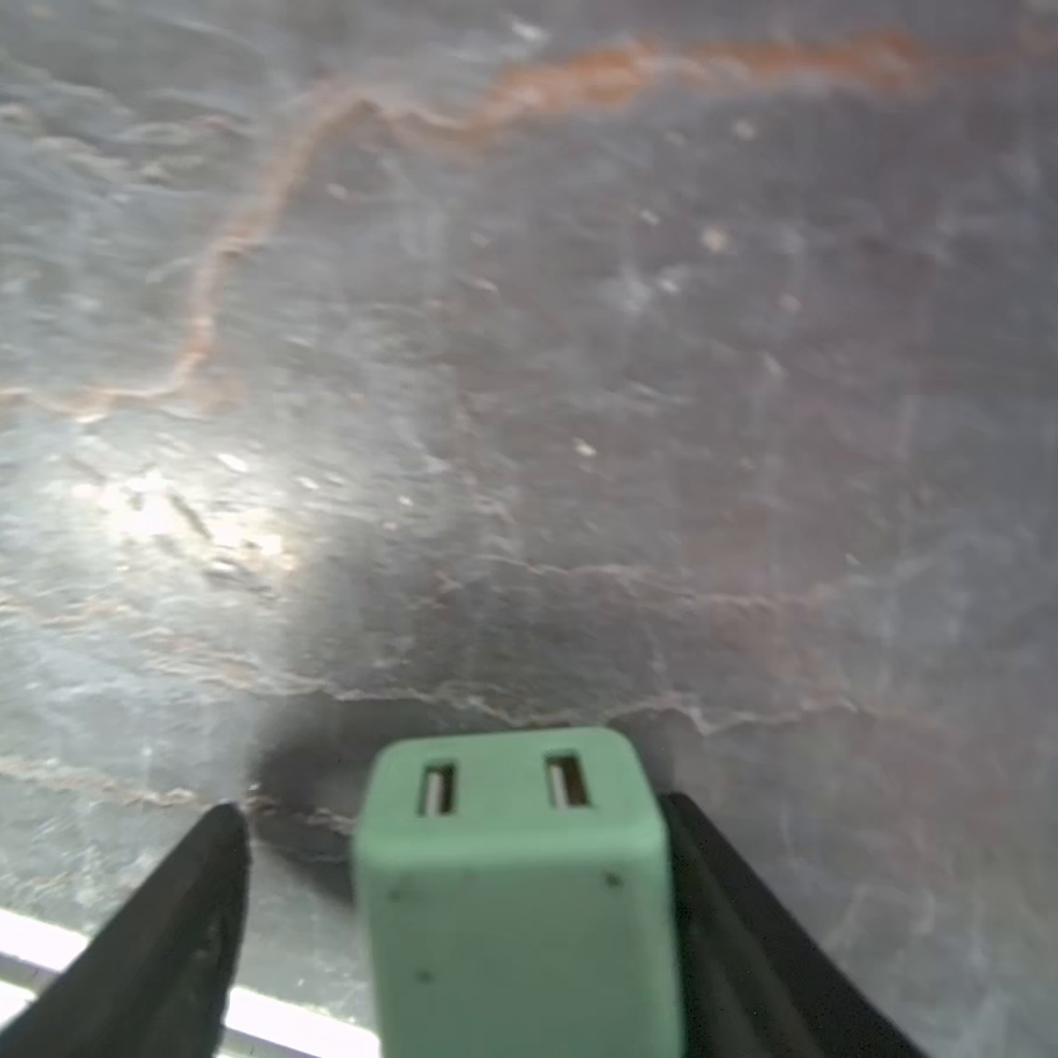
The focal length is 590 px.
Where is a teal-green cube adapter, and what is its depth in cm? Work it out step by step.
Position in the image: (511, 831)
Edge pixels: (361, 909), (672, 889)
Size in the image = √((672 − 361)² + (909 − 889)²) = 312 px
Real size ≈ 3.8 cm
Distance = focal length × real size / size in the image = 590 × 3.8 / 312 = 7.2 cm
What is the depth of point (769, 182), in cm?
7.7
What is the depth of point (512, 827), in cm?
7.3
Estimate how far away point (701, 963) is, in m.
0.079
